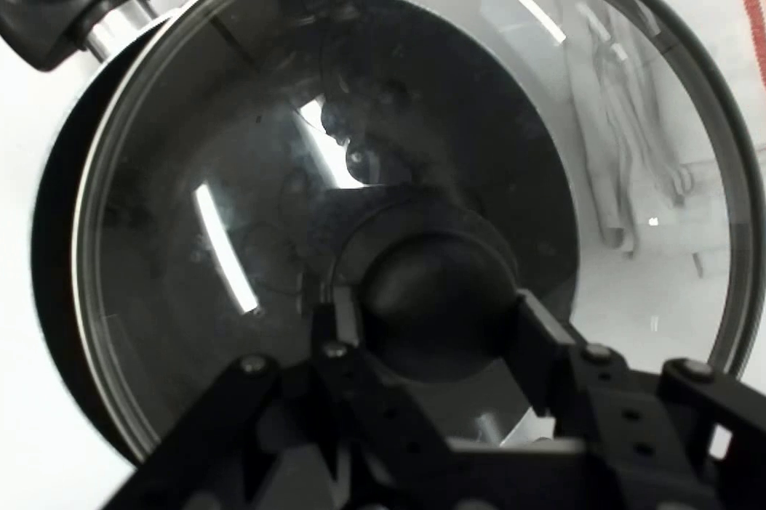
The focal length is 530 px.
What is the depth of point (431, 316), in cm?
15.1
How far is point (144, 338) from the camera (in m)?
0.20
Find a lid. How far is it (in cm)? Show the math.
Pixel: (334, 128)
Endpoints: (76, 242), (749, 146)
Apparent size = √((749 - 76)² + (242 - 146)²) = 680 px
Actual size ≈ 24.3 cm
Depth = focal length · actual size / apparent size = 530 · 24.3 / 680 = 18.9 cm
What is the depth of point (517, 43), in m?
0.33
